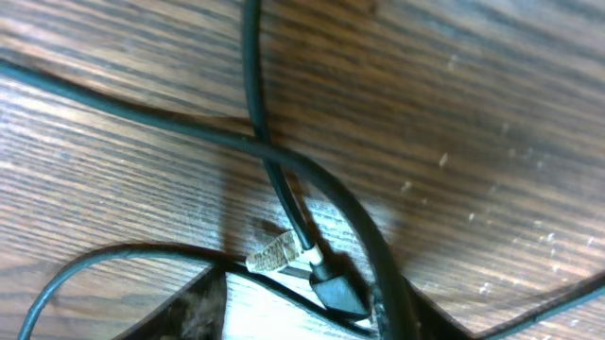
Which is nearer to us in this shot, the spot at (42, 131) or the spot at (155, 261)? -> the spot at (42, 131)
Distance of the spot at (416, 218) from the lens? -> 83mm
Need depth of the spot at (395, 138) from the camera. -> 72mm
Looking at this photo, what's the depth of the spot at (558, 222)? -> 79mm
